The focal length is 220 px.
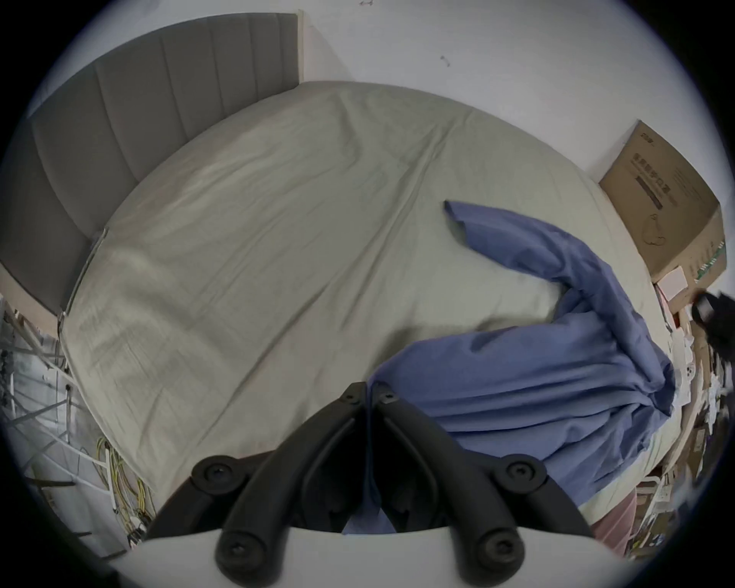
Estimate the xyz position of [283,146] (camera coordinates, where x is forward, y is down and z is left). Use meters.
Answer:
(0.270, -0.230, 0.130)

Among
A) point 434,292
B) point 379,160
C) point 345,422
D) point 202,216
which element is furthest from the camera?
point 379,160

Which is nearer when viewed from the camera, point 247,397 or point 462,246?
point 247,397

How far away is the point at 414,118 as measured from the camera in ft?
1.231

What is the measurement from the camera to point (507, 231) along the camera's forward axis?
18.4cm

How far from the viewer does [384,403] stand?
0.084 m

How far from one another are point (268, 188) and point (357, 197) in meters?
0.108

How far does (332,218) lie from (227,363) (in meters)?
0.156

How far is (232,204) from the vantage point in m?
0.204

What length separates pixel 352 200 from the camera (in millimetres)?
215

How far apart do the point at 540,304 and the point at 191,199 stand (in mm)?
436

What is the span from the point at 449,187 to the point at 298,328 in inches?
9.55

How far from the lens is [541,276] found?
0.195 meters

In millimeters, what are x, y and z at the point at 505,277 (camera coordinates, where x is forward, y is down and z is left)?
(189, -17, -138)

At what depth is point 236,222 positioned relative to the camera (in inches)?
7.55

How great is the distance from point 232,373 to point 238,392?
1.4 centimetres

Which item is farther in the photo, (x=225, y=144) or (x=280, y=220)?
(x=225, y=144)

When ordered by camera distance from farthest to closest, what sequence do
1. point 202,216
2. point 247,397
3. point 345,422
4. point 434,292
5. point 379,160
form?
point 379,160, point 202,216, point 434,292, point 247,397, point 345,422

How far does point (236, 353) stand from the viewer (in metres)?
0.134

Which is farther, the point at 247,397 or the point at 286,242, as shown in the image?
the point at 286,242

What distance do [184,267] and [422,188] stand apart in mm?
276

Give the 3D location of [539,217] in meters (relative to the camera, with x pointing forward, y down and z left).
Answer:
(0.250, -0.118, -0.260)

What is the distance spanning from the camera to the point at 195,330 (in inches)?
5.41
